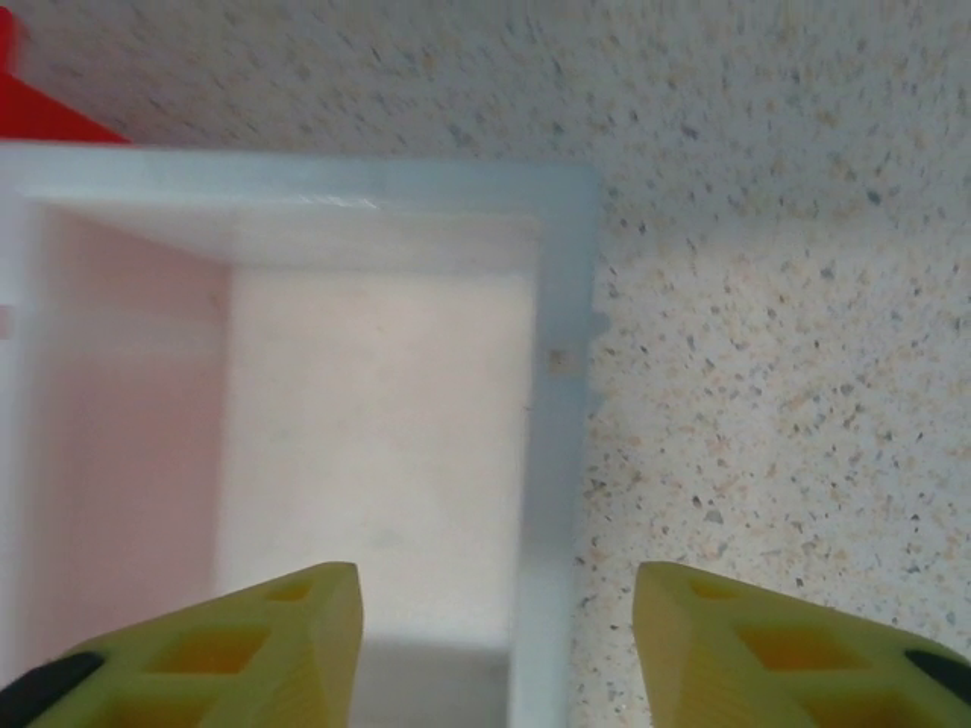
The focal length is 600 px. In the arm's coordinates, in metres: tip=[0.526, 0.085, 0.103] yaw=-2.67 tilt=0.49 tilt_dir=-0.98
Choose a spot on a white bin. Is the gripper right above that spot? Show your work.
White bin: pixel (554, 455)
Where the gripper would land: (500, 564)
Offset right in the image ≈ 0.009 m
Offset up in the image ≈ 0.020 m
Image right, in the arm's axes = (cos(yaw), sin(yaw)) = (cos(-2.67), sin(-2.67)) = (-0.891, -0.454)
Image up, in the arm's axes = (-sin(yaw), cos(yaw)) = (0.454, -0.891)
Move = offset right × image right + offset up × image up = 0.009 × (-0.891, -0.454) + 0.020 × (0.454, -0.891) = (0.001, -0.022) m
Target = tip + move = (0.526, 0.085) + (0.001, -0.022) = (0.527, 0.063) m
Distance to move = √(0.001² + (-0.022)²) = 0.022 m
Lined up (within 0.02 m)? 0.022 ≥ 0.02, so no
